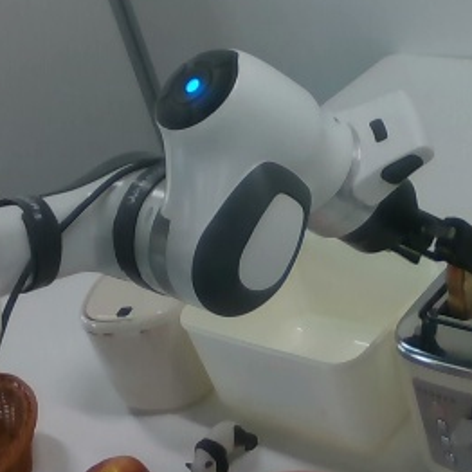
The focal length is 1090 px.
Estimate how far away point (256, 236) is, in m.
0.743
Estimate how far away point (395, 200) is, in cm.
87.2
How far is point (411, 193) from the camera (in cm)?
89.3
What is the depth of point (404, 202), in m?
0.882
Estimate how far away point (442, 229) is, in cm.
89.6
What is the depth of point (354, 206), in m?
0.831
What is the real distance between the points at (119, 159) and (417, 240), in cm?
25.2
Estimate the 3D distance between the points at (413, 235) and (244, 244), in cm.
20.6
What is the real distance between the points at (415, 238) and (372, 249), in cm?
4.0
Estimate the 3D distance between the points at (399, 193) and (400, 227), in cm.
2.9
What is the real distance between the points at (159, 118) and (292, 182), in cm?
10.2
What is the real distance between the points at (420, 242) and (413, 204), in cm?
4.0
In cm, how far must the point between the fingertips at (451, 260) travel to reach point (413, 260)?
4.0
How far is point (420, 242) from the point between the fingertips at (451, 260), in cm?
9.9
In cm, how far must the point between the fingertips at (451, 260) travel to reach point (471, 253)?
9.9
